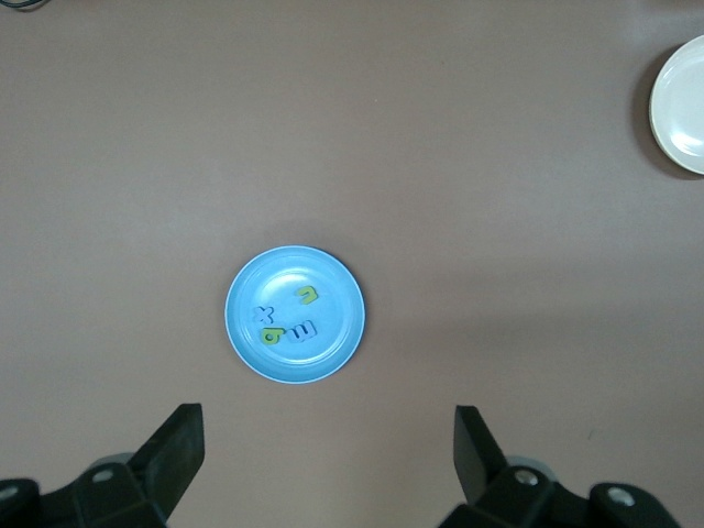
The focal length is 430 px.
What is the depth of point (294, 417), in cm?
64.3
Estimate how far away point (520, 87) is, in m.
0.620
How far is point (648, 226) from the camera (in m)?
0.635
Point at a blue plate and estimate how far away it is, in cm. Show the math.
Position in the image: (294, 305)
Endpoints: (224, 315), (364, 315)
Apparent span = 364 − 224 = 140 px
Actual span ≈ 20.0 cm
Distance = focal length × actual span ÷ apparent span = 430 × 20.0 ÷ 140 = 61.4 cm
